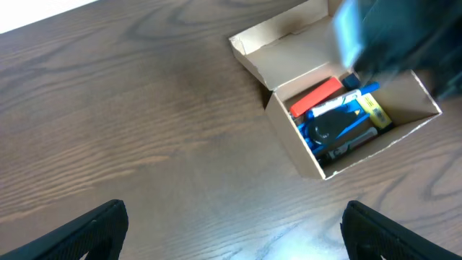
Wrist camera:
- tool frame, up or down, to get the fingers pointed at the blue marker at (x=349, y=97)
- down
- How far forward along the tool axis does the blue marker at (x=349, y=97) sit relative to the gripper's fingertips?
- roughly 29.1 cm
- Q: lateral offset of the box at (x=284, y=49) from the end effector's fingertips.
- 8.6 cm right
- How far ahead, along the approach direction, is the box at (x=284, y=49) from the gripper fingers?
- roughly 33.3 cm
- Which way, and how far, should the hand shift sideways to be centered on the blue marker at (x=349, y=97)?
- 18.8 cm right
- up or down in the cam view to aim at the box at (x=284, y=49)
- up
